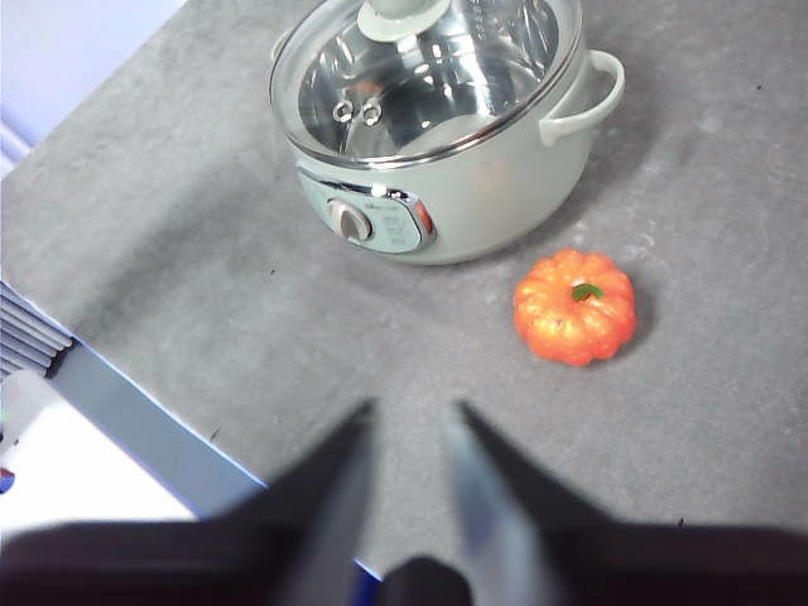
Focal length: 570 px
My fingers vs the pot at column 467, row 190: how far apart, left to right? No need to be exact. Don't use digits. Right: thirty-eight millimetres.
What's the approach-axis offset to the pot at column 467, row 190 from the fingertips? No need to be exact. Don't use digits. Two hundred seventy-seven millimetres.
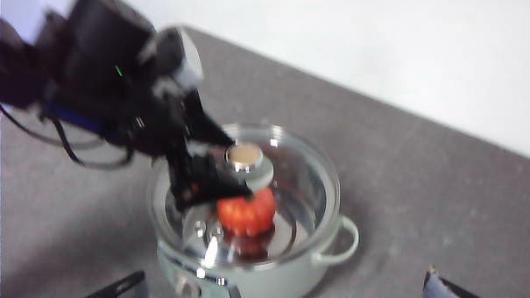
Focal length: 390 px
My fingers vs the pumpkin at column 245, row 212: how far apart, left to right? No need to be exact. Don't use digits. Left: fifty-five millimetres.
What's the approach-axis offset to the pumpkin at column 245, row 212 from the fingertips? No need to be exact. Don't use digits. Three hundred seventy-two millimetres.
